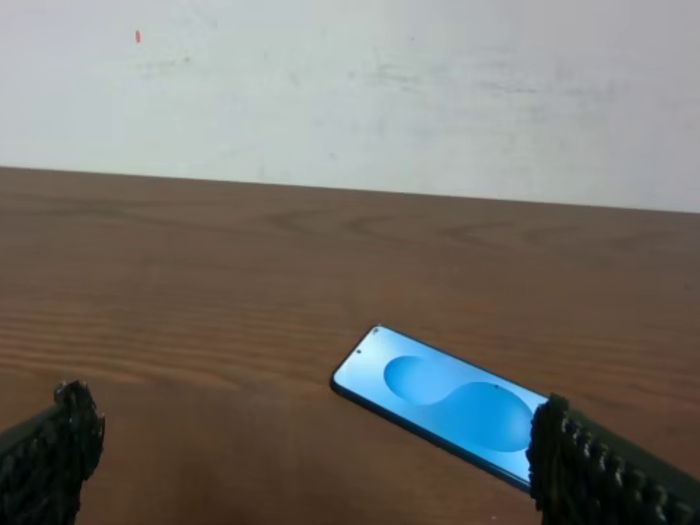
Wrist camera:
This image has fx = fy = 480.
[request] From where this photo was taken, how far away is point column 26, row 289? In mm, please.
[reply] Roughly 373 mm from the viewpoint.
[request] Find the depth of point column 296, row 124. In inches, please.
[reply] Depth: 22.4 in.
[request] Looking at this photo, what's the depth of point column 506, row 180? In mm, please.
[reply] It's about 627 mm away.
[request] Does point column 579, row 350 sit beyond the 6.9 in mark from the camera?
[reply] Yep.
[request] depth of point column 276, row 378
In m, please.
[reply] Close to 0.325 m.
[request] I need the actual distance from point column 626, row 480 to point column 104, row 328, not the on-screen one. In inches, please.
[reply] They're about 14.0 in apart.
